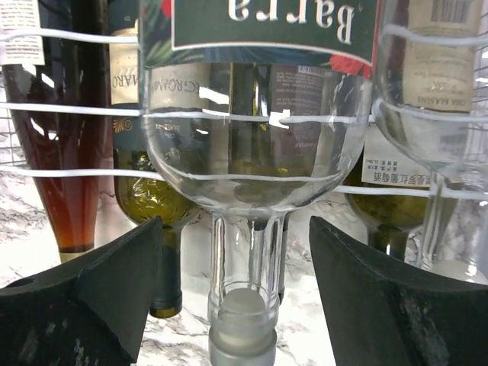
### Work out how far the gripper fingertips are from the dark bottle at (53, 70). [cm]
My estimate: 18.3 cm.

